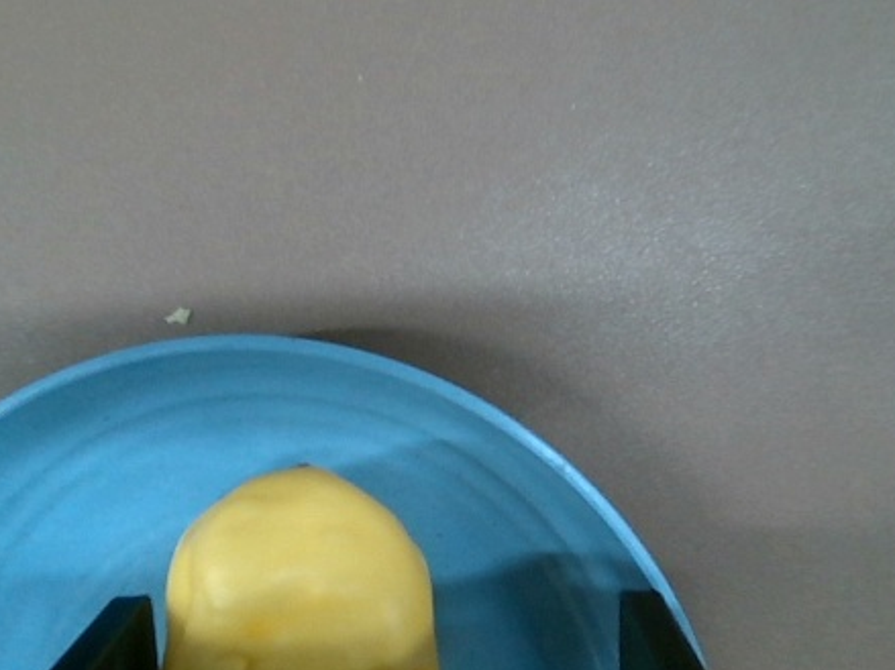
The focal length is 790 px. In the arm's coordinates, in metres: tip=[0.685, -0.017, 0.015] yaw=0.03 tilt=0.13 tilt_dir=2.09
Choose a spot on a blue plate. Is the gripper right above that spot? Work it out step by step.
Blue plate: pixel (54, 508)
Spot straight below the gripper: (389, 613)
Error right in the image: about -0.076 m
Error up in the image: about 0.020 m
Image right, in the arm's axes = (cos(yaw), sin(yaw)) = (cos(0.03), sin(0.03)) = (1.000, 0.030)
Image up, in the arm's axes = (-sin(yaw), cos(yaw)) = (-0.030, 1.000)
Move = error right * image right + error up * image up = -0.076 * (1.000, 0.030) + 0.020 * (-0.030, 1.000) = (-0.077, 0.018) m
New position = tip + move = (0.685, -0.017) + (-0.077, 0.018) = (0.608, 0.001) m
Length of the move = sqrt((-0.077)^2 + 0.018^2) = 0.079 m
Lined up (within 0.02 m)? 0.079 >= 0.02, so no
